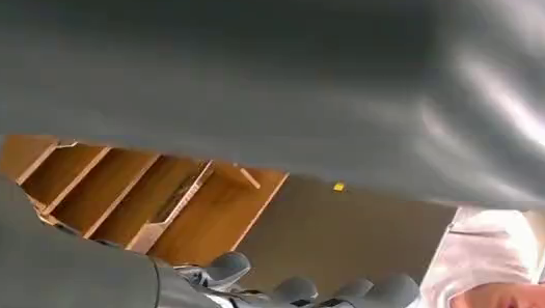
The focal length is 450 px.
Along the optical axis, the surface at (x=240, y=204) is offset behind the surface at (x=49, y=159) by 2.7 inches.
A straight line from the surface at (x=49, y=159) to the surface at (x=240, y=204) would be 5.3 inches long.
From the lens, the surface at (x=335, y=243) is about 17.8 inches away.
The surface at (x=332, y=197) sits 19.7 inches from the camera.
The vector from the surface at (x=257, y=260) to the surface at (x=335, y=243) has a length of 4.1 inches.
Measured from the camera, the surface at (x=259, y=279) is 19.4 inches away.
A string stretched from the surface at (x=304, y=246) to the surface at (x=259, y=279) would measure 2.6 inches.
